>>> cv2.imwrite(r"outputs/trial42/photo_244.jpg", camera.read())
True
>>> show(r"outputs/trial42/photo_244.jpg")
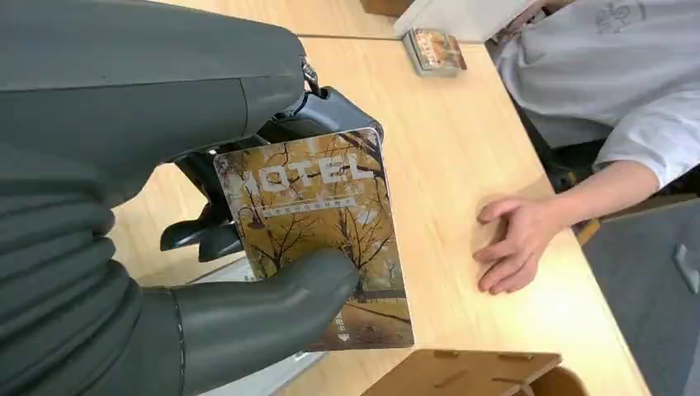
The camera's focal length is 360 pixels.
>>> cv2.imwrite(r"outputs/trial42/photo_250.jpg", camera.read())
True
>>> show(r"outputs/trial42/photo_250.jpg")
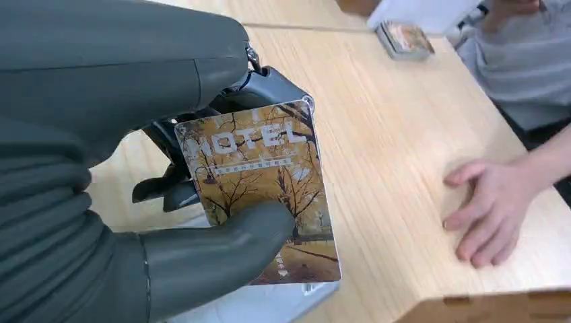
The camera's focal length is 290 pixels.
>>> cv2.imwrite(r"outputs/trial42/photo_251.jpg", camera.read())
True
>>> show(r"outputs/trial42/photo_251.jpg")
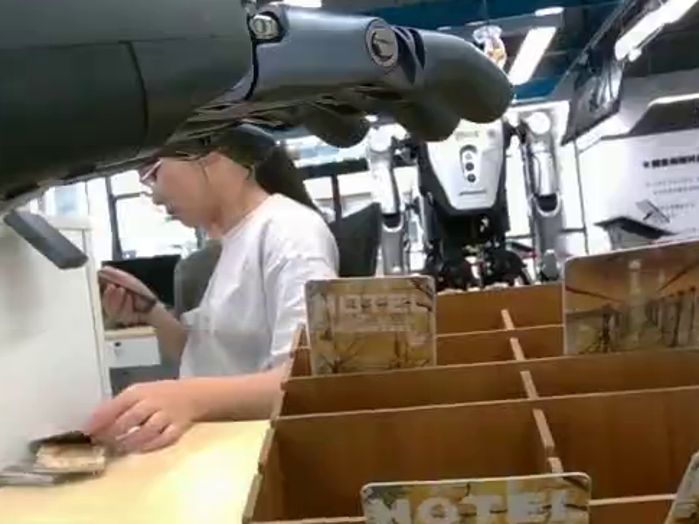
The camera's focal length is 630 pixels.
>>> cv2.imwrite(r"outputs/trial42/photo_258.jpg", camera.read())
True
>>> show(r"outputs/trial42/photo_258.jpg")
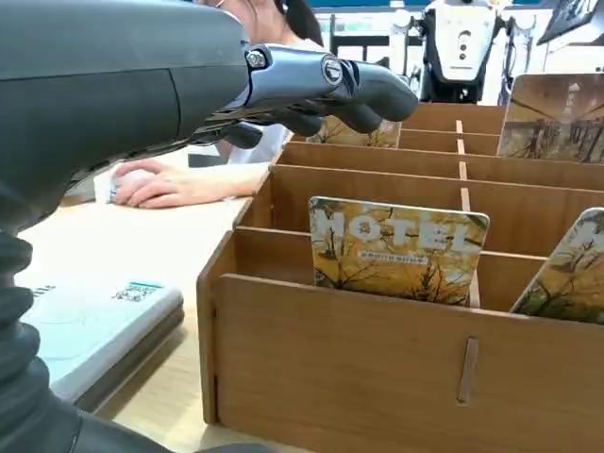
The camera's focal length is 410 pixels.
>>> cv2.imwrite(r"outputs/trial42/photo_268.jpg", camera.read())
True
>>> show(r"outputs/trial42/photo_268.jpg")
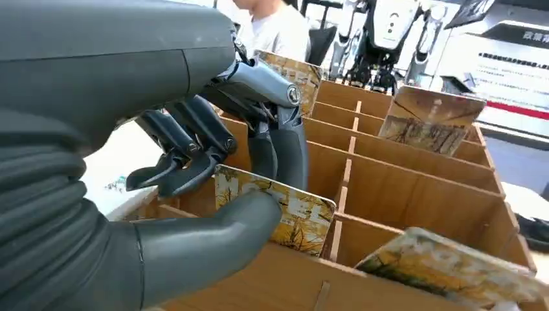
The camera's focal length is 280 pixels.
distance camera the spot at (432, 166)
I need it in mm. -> 189
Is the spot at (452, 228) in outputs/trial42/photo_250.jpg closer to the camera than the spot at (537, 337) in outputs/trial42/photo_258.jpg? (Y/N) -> N.
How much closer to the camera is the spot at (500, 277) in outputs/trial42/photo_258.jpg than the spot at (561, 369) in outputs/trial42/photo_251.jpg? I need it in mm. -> 85
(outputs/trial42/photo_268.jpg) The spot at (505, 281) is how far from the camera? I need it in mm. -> 98
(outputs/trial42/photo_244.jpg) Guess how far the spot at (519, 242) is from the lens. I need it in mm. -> 382
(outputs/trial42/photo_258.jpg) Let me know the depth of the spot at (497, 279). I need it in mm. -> 147
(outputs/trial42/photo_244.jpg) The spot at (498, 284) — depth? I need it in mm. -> 381
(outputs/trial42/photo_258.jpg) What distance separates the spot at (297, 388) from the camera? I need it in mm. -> 149
